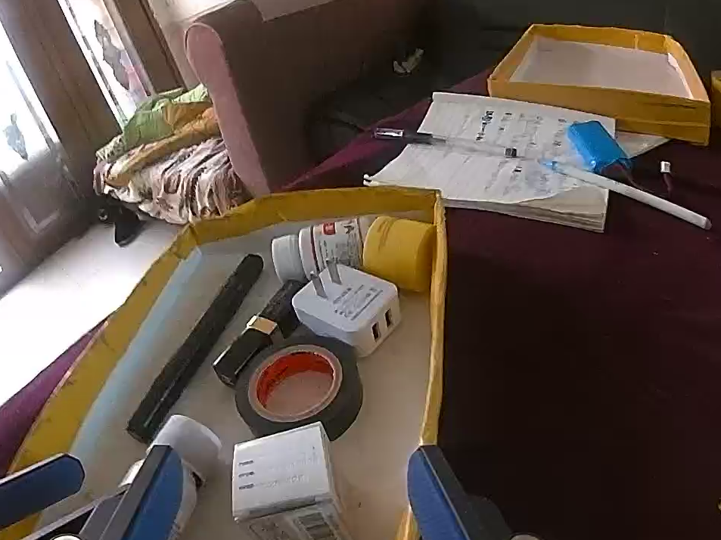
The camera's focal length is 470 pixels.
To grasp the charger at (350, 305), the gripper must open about 0.053 m.
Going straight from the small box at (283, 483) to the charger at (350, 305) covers 0.113 m.
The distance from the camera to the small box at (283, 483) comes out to 0.148 m.
